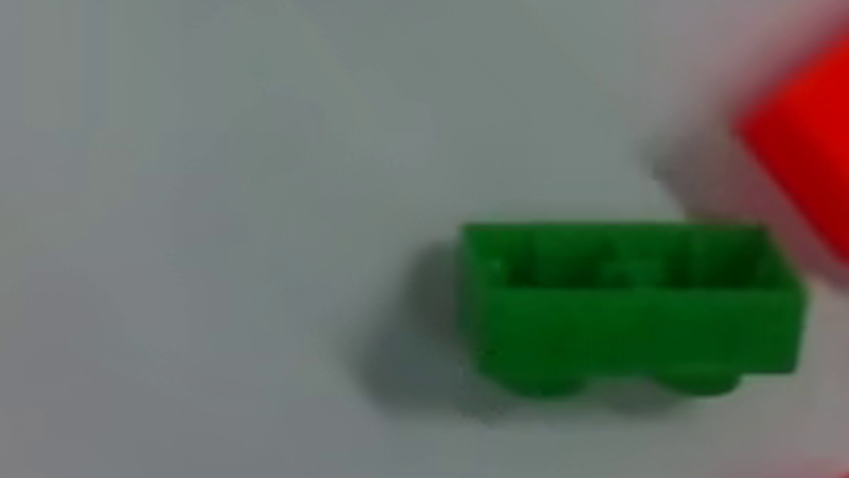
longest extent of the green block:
3.3 cm
